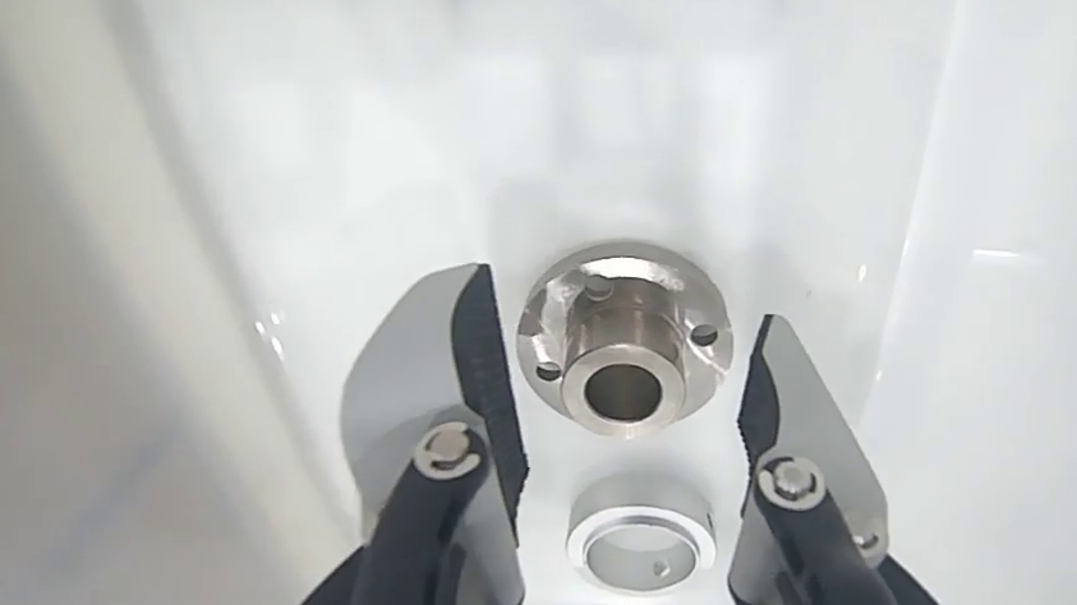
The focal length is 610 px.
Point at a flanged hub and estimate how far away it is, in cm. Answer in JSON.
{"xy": [625, 356], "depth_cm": 13.9}
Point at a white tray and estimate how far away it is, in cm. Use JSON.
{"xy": [208, 161], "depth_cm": 14.4}
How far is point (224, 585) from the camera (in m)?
0.201
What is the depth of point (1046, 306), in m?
0.155
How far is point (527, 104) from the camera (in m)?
0.134
